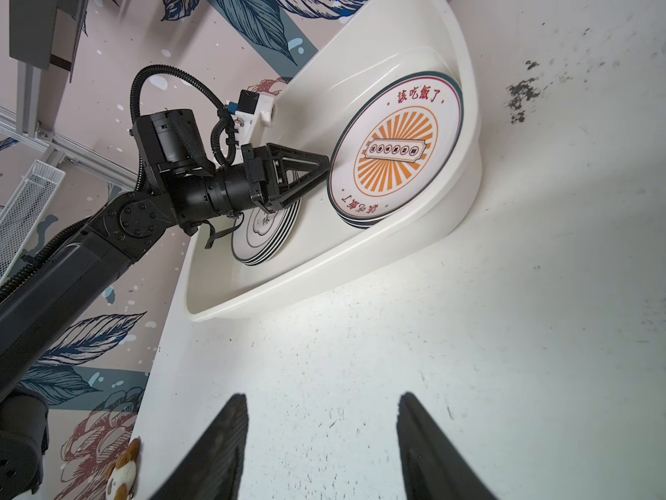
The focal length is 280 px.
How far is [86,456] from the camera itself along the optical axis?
2.003 feet

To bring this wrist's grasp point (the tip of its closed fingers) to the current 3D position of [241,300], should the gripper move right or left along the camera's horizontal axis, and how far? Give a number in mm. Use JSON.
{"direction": "left", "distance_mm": 98}

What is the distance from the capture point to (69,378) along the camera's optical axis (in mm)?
617

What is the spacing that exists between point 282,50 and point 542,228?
47.3cm

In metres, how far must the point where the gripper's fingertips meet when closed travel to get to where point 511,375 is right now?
0.17

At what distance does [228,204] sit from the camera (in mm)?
346

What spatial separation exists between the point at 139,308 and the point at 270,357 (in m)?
0.57

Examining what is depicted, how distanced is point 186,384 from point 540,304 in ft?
1.86

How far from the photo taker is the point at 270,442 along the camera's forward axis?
0.33 metres

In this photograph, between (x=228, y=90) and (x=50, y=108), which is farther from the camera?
(x=50, y=108)

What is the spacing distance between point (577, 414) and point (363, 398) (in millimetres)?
159

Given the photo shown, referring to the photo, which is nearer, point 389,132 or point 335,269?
point 335,269

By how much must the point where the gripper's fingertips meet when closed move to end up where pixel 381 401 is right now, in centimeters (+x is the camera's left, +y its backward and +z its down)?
(-4.9, -16.7, 8.1)

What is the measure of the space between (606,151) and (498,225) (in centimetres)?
8.3

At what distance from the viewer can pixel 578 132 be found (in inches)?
9.02

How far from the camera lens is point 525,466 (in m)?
0.18

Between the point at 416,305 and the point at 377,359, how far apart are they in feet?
0.21

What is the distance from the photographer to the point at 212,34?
0.47m

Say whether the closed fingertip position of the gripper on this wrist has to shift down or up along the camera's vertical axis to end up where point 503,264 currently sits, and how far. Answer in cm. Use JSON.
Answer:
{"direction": "up", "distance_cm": 3.8}

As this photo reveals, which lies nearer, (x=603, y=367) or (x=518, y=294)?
(x=603, y=367)

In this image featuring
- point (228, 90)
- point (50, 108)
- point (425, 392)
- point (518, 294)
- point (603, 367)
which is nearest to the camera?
point (603, 367)

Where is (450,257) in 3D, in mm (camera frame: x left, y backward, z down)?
(-108, -265, 6)

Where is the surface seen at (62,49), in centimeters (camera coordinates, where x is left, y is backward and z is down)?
(35.5, -34.9, -24.6)

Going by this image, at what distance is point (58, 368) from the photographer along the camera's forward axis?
606 mm

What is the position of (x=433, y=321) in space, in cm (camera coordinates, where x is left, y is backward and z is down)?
(-8.9, -25.5, 5.9)

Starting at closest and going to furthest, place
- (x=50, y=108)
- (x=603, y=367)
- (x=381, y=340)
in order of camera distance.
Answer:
(x=603, y=367) → (x=381, y=340) → (x=50, y=108)

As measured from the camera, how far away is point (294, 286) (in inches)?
11.30
